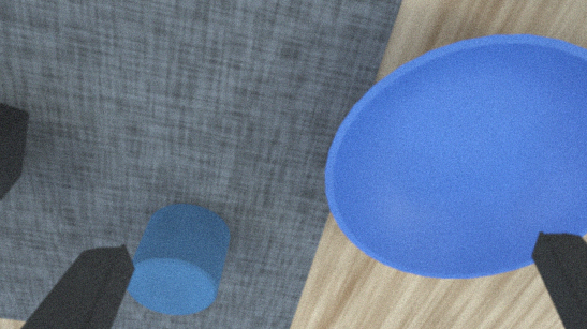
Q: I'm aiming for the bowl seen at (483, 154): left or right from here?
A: Right.
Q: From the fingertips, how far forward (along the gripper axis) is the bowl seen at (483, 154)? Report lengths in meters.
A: 0.090m.
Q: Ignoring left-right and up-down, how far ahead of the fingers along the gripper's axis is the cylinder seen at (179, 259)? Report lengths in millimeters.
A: 63mm.
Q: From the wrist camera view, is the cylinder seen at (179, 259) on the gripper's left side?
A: Yep.
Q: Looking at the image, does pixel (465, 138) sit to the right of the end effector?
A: Yep.
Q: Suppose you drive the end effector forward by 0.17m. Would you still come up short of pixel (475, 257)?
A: Nope.
